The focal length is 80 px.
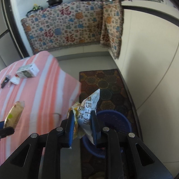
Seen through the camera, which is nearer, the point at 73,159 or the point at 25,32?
the point at 73,159

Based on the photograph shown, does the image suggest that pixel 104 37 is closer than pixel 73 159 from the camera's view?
No

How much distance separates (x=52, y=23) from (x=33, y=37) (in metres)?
0.31

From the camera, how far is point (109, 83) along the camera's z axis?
86.4 centimetres

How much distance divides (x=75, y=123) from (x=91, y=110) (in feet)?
0.09

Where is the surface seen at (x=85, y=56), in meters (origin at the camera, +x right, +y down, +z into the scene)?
(-0.057, -0.465, 1.136)

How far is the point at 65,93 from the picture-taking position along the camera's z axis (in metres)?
0.30

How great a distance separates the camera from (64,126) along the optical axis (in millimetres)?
76

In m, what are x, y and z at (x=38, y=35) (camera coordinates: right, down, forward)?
(-0.601, -0.665, 0.734)

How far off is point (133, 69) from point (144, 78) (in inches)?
5.90

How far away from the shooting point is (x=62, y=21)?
2.206 ft

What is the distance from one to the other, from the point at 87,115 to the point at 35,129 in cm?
17.4

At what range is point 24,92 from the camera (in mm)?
254

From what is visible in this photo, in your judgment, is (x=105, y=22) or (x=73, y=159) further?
(x=105, y=22)

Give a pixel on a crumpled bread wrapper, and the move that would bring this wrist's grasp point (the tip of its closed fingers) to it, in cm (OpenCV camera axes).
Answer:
(88, 110), offset (1.0, -1.4, -2.4)

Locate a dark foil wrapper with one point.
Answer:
(5, 81)

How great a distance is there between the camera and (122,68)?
76.8cm

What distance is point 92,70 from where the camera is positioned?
99.8 centimetres

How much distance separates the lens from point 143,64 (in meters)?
0.44
